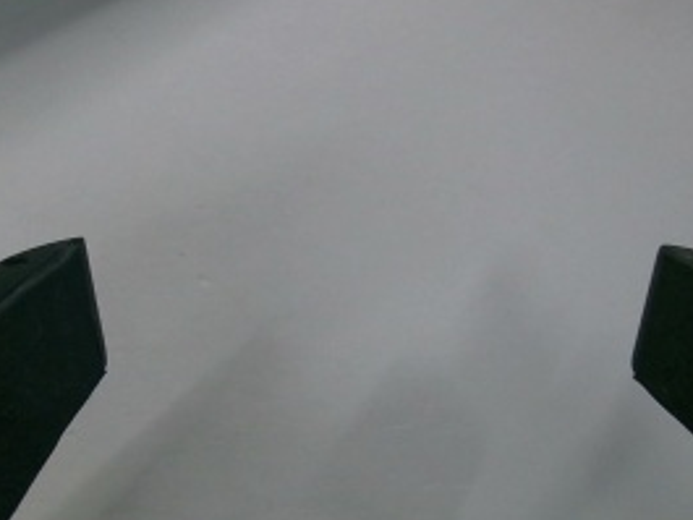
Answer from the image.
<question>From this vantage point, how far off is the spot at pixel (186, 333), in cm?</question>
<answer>I'd say 13.0 centimeters.</answer>
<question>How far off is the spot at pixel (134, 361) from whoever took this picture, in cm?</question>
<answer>Maybe 12.6 centimeters.</answer>
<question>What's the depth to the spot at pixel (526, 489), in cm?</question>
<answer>The camera is 11.5 centimeters from the spot at pixel (526, 489).</answer>
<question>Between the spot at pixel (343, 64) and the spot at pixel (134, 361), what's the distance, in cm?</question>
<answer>Estimated: 11.2 centimeters.</answer>
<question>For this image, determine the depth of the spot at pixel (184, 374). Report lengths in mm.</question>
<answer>I'd say 125 millimeters.</answer>
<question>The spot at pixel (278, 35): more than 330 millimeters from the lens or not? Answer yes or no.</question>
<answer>No.</answer>
